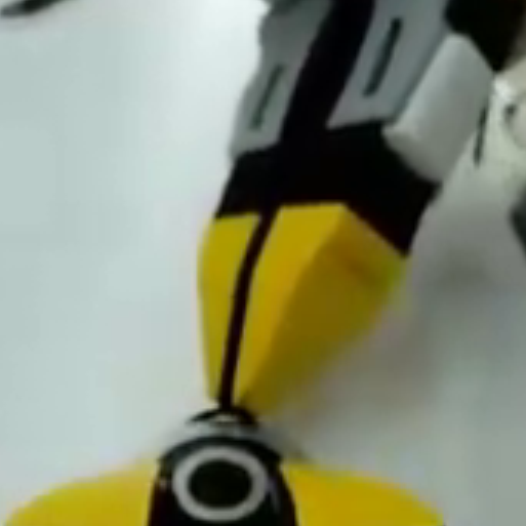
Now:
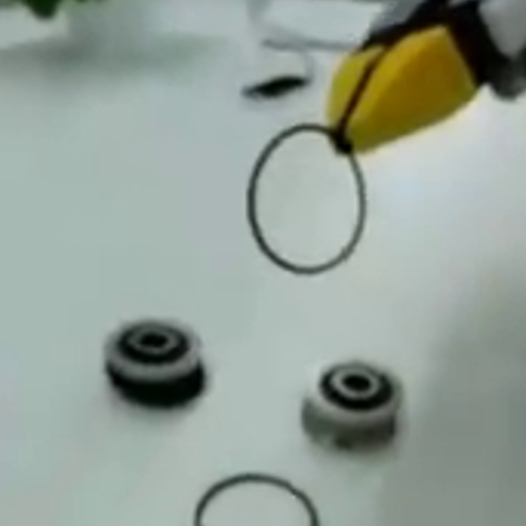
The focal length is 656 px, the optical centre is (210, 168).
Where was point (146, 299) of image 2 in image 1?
out of view
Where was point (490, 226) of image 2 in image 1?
hidden
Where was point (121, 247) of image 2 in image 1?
out of view
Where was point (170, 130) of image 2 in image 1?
out of view
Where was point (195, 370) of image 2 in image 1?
out of view
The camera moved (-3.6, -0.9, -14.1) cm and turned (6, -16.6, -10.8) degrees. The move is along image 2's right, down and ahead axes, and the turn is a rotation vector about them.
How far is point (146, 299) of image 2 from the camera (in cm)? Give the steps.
Match in image 1: out of view, so can't triangulate
Depth ≈ 34.3 cm
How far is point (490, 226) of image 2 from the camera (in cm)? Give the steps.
Match in image 1: hidden, so can't triangulate
Depth ≈ 44.5 cm
